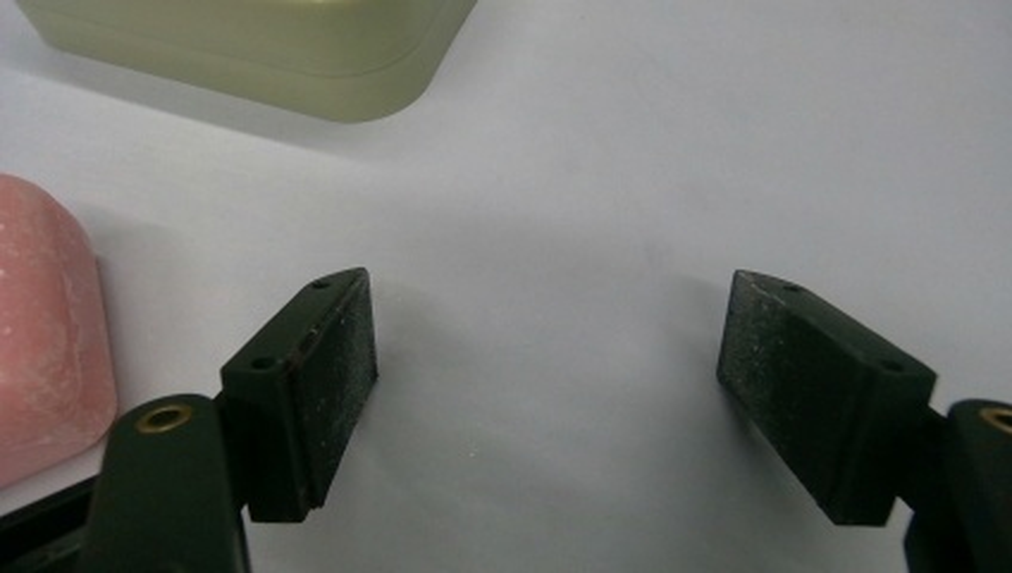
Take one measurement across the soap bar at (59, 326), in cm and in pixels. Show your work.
Real size ≈ 4.8 cm
Endpoints: (59, 206), (59, 461)
Size in pixels = 461 − 206 = 255 px
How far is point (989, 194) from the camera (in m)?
0.127
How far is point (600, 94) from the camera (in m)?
0.141
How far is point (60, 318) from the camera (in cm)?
8.7
